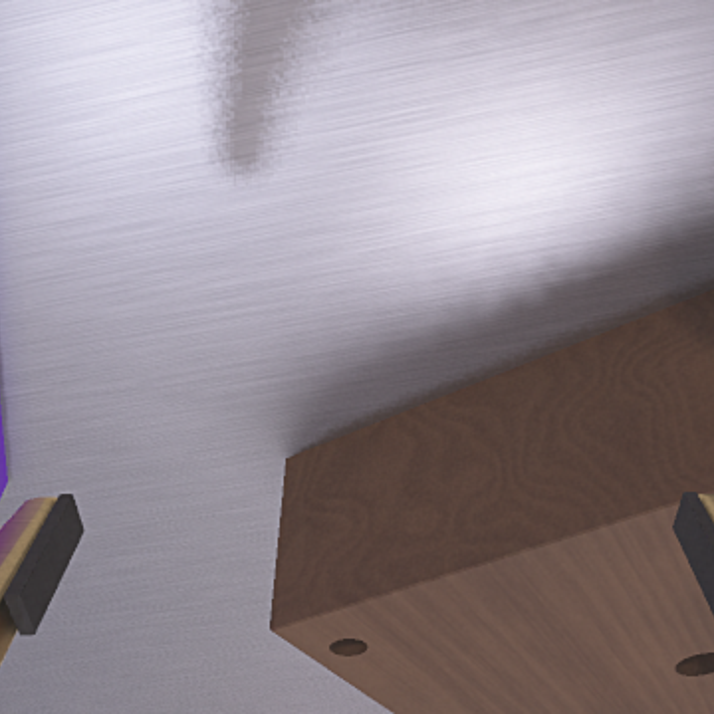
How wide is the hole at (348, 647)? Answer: approximately 1 centimetre
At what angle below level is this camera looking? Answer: approximately 47 deg
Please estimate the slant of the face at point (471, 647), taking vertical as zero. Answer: approximately 90 deg
